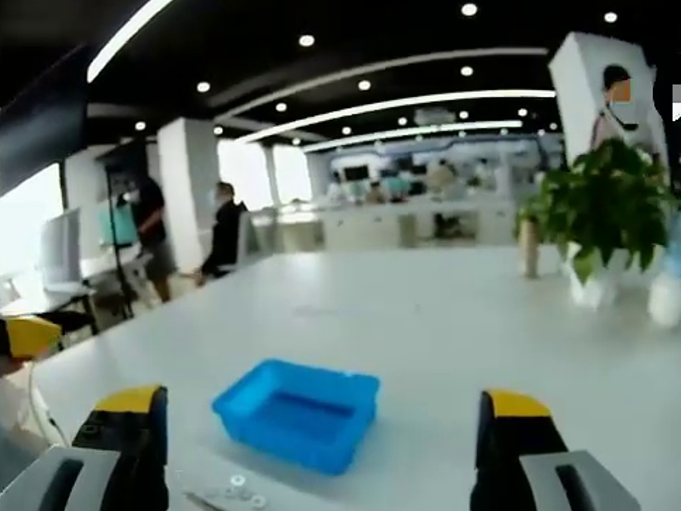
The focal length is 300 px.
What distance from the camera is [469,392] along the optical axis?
32.5cm

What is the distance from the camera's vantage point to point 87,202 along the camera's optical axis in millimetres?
2744

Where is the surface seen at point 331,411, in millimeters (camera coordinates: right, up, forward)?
(-9, -187, 322)

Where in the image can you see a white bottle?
(670,293)

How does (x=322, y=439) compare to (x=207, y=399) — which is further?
(x=207, y=399)

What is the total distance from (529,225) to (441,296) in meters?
0.30

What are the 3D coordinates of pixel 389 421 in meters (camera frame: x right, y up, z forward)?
(0.057, -0.187, 0.297)

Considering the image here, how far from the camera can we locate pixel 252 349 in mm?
449

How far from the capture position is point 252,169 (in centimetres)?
428.9

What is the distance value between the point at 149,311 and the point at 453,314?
0.65 m

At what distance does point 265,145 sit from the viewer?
4352 mm

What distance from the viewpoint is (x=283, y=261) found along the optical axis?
90.1 centimetres

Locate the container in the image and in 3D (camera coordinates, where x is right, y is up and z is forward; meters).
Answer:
(297,410), at (-0.049, -0.188, 0.326)

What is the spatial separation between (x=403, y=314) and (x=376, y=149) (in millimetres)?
4186

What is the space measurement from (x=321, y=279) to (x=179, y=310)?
0.35 metres

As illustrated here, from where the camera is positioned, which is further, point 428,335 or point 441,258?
point 441,258

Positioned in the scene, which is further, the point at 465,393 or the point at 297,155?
the point at 297,155

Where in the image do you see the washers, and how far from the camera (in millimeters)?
(241, 491), 203 millimeters

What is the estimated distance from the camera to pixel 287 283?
0.72m

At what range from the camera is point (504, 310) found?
508mm
